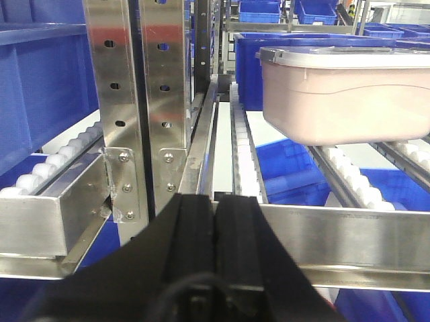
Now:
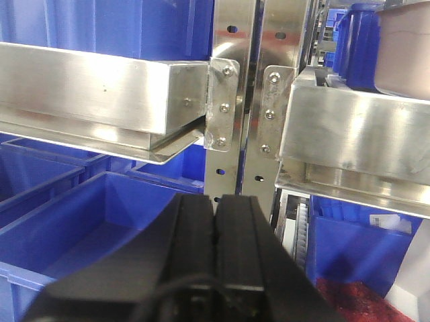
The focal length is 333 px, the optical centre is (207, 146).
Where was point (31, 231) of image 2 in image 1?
out of view
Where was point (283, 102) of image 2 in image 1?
[180, 177]
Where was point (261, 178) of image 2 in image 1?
hidden
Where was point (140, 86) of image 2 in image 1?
[32, 219]
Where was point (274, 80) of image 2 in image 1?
[169, 160]
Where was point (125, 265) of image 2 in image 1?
on the gripper
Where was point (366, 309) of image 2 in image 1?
hidden
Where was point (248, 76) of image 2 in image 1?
[145, 154]
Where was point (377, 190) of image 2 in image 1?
hidden
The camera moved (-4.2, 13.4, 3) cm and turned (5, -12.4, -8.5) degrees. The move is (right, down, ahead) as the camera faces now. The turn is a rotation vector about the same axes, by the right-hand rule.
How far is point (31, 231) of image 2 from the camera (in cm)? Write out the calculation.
Same point in image 1: out of view, so can't triangulate
Estimated depth ≈ 73.1 cm
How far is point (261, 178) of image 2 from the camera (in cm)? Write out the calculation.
Same point in image 1: hidden, so can't triangulate
Estimated depth ≈ 47.0 cm
